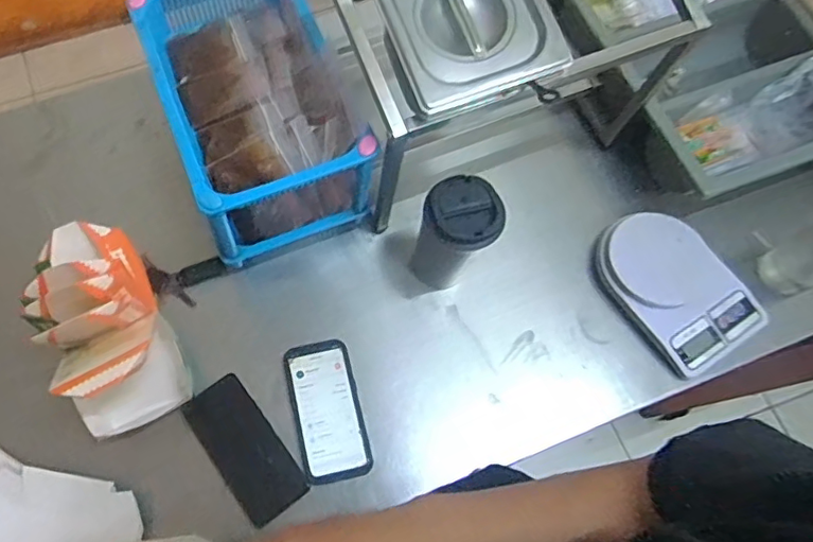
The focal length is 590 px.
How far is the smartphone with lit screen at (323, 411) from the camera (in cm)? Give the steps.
Edges: (312, 343), (343, 480)
True size across the view ≈ 17.1 cm
Size in the image = √((343 − 312)² + (480 − 343)²) = 140 px
Depth = focal length × true size / size in the image = 590 × 17.1 / 140 = 72.1 cm
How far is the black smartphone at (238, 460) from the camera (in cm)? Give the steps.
Edges: (202, 390), (284, 511)
True size across the view ≈ 17.3 cm
Size in the image = √((284 − 202)² + (511 − 390)²) = 146 px
Depth = focal length × true size / size in the image = 590 × 17.3 / 146 = 69.9 cm
